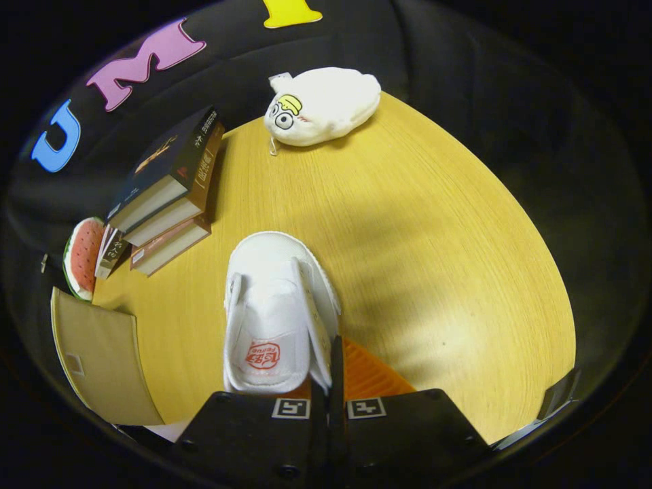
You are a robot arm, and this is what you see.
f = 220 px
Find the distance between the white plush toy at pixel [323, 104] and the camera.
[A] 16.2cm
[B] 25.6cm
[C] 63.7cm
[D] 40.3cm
[B]
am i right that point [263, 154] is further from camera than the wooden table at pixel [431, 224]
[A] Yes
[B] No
[A]
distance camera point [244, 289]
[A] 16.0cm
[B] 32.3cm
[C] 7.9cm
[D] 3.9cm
[A]
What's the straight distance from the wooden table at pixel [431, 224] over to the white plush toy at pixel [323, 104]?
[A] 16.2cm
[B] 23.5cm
[B]
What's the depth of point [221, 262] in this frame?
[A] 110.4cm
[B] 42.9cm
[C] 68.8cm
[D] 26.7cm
[D]
